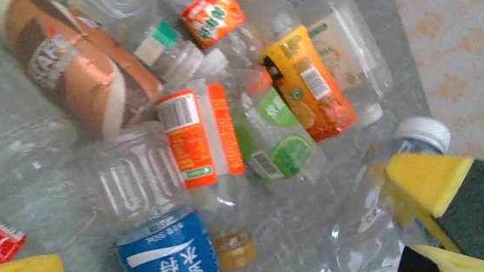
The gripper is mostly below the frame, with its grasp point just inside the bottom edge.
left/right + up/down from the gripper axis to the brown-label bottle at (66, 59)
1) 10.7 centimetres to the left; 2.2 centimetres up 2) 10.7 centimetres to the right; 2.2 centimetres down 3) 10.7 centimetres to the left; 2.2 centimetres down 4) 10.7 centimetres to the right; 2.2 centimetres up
1) 10.7 centimetres to the left; 2.2 centimetres up
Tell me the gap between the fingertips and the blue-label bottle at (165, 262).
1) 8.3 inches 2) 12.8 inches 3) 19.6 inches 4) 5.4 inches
4) 5.4 inches
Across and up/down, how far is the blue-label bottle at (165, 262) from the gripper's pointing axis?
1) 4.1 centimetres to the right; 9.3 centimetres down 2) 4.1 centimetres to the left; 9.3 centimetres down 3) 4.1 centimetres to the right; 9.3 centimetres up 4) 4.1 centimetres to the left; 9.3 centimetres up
2) 4.1 centimetres to the left; 9.3 centimetres down
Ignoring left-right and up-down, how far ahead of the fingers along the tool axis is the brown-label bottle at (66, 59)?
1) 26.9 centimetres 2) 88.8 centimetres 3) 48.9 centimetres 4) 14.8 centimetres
4) 14.8 centimetres
